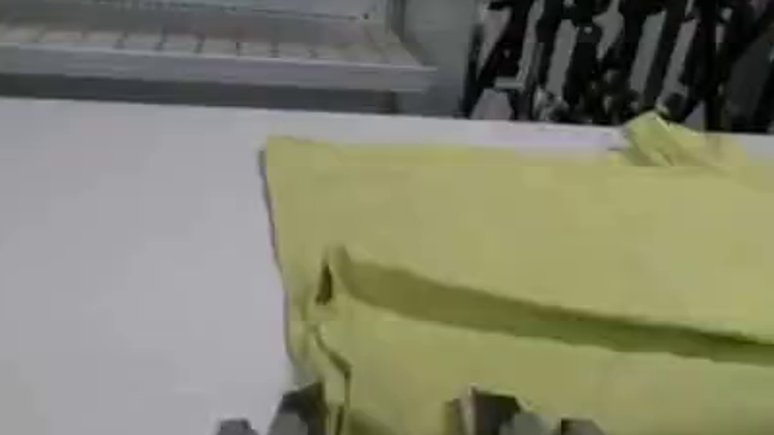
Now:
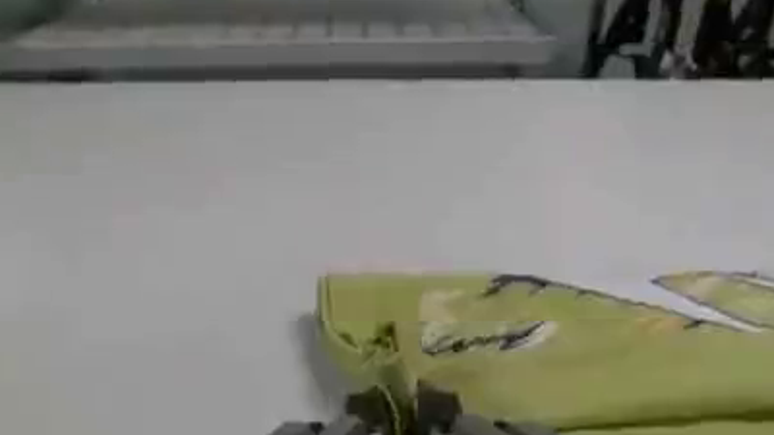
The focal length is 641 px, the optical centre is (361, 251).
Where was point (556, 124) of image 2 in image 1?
[439, 173]
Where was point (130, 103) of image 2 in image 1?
out of view
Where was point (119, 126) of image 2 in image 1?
out of view
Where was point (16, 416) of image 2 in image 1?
out of view
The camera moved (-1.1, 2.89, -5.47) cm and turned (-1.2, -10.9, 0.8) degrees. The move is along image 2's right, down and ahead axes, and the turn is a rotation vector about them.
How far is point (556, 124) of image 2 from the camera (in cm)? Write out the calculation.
In image 1: (439, 173)
Lens distortion: small
Corrected for the turn = (439, 173) rotated by (1.2, 10.9, -0.8) degrees = (566, 154)
Disparity in y = 154 - 124 = 30 px
Pixels from centre = 154 - 251 = -97 px
Depth = (focal length * move down - pixels from centre * move ahead) / disparity = (641 * 2.89 - (-97) * (-5.47)) / 30 = (1852.49 - 530.59) / 30 = 1321.9 / 30 = 44.1 cm
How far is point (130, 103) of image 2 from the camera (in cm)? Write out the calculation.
In image 1: out of view, so can't triangulate
Estimated depth: about 50.6 cm
